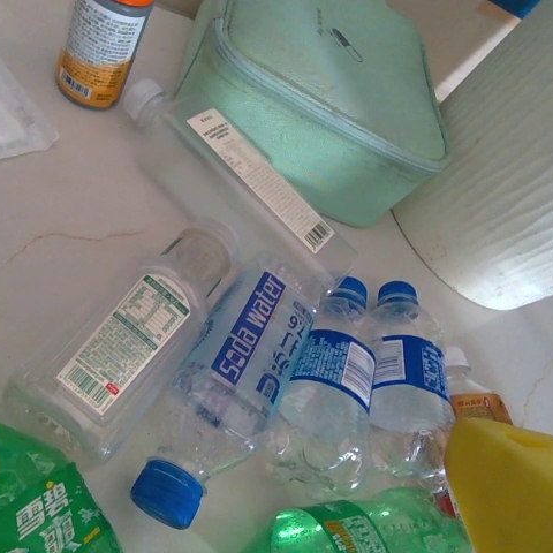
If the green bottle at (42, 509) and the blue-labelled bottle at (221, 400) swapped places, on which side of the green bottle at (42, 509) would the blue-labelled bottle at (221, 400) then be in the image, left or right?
left
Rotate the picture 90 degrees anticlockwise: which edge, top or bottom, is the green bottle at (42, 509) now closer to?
bottom
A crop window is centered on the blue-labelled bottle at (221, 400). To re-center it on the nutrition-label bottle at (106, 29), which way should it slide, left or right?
left
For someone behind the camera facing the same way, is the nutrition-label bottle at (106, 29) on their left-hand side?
yes
